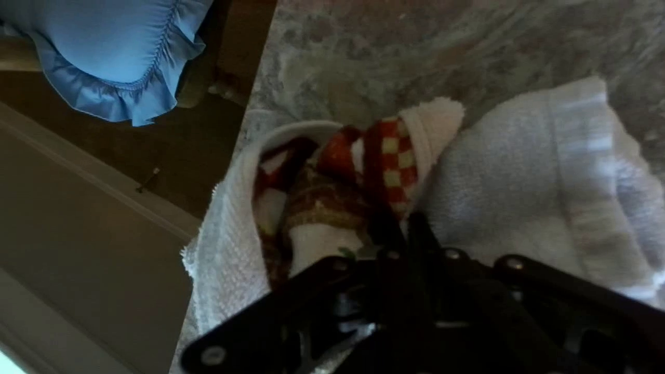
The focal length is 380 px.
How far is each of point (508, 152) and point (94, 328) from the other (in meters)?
0.588

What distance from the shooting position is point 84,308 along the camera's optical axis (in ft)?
1.816

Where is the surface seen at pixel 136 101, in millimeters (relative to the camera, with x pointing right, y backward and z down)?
(-203, -390, -91)

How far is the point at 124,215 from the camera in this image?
0.830m

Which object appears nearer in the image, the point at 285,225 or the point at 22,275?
the point at 285,225

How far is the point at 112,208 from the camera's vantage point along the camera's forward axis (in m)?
0.846

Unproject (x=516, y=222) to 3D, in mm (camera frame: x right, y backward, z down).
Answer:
(67, -140, 12)

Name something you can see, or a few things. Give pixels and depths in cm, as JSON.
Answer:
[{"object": "cloth", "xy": [499, 171], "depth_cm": 13.8}]

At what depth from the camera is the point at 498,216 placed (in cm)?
14.2

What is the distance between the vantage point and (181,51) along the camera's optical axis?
1.147ft

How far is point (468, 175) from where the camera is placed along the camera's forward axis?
14.1 cm

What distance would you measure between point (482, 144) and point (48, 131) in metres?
1.322

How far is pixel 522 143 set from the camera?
0.135m

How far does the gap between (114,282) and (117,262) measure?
0.201 ft

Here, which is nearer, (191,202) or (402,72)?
(402,72)

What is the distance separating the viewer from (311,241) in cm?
14.2

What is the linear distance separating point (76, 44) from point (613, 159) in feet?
1.453

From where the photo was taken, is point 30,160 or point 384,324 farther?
point 30,160
